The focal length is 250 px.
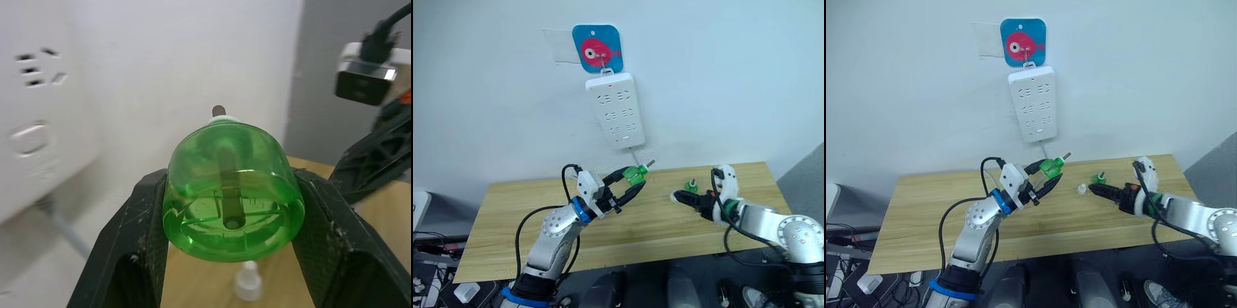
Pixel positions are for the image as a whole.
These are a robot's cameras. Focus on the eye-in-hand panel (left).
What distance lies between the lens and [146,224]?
0.06 m

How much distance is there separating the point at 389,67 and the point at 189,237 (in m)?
0.18

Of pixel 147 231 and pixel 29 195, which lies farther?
pixel 29 195

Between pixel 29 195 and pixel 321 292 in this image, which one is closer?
pixel 321 292

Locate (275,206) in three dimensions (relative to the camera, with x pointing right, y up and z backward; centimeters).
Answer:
(2.1, -1.6, -7.3)

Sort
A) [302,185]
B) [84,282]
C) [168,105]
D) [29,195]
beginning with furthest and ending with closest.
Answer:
[168,105] > [29,195] > [302,185] > [84,282]

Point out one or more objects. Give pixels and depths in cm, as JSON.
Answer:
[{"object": "green bottle", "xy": [233, 191], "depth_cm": 7.1}]

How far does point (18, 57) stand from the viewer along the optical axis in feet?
0.46

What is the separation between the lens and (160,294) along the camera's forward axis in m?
0.07

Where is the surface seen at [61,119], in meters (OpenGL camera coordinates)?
(-0.094, 0.021, -0.166)

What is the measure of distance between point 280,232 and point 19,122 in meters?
0.15

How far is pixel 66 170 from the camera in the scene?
17.4 centimetres

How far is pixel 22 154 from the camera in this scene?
14.6 cm

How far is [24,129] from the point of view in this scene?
0.479ft

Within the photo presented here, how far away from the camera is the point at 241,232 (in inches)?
3.10

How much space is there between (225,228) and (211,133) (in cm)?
3.1

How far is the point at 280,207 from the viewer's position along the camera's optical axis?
7.3 cm

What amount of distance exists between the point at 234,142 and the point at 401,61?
0.17 meters
